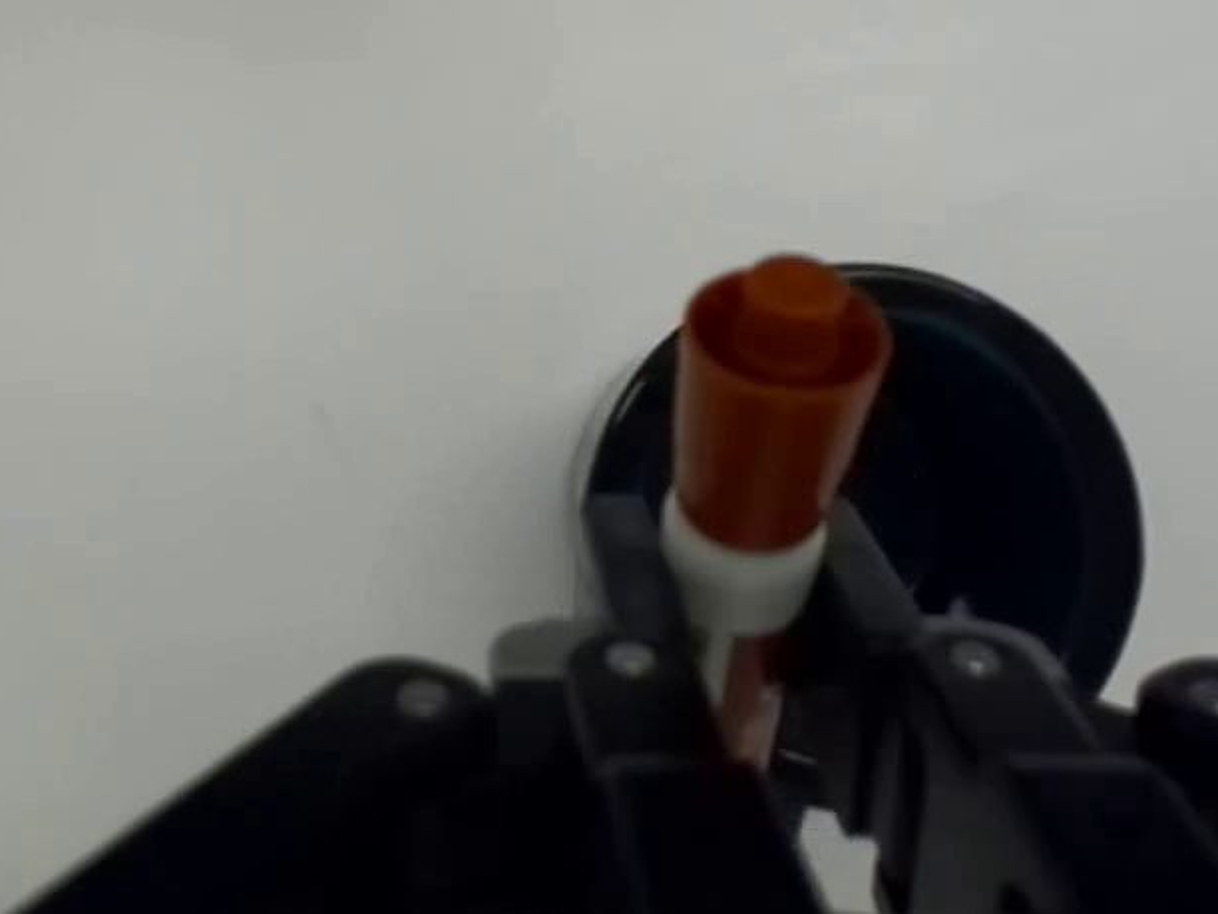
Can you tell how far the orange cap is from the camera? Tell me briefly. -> Looking through the camera, the orange cap is about 0.127 m away.
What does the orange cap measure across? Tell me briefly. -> The orange cap has a width of 0.017 m.
